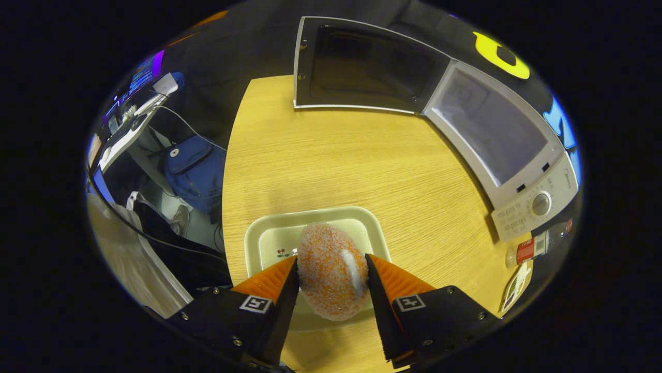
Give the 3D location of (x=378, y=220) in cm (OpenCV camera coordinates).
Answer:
(5.9, 4.2, 19.7)

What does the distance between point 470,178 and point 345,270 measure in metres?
0.355

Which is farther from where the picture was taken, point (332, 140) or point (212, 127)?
point (212, 127)

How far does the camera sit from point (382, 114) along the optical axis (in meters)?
0.340

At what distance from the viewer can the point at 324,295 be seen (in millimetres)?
98

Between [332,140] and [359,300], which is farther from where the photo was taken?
[332,140]

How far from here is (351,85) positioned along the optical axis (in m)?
0.270

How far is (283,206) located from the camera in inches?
7.58

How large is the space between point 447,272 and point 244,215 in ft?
0.929

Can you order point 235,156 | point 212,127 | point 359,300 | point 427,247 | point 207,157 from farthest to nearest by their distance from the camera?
point 212,127 > point 207,157 > point 235,156 > point 427,247 > point 359,300

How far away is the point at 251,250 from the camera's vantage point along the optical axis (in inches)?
5.96

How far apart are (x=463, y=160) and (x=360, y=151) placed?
279 mm

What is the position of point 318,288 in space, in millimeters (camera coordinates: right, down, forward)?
(-9, 80, 101)

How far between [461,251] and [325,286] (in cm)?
22.2

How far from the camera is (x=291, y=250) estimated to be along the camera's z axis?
167mm

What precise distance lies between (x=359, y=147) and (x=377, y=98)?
6.64 inches

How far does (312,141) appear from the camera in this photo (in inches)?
10.19

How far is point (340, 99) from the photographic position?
294 millimetres

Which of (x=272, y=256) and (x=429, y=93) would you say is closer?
(x=272, y=256)

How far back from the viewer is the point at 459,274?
6.31 inches

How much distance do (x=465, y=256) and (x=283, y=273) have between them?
0.259 meters

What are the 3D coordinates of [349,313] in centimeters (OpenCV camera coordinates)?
(1.4, 10.5, 9.3)

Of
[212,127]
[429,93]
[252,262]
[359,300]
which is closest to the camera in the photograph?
[359,300]
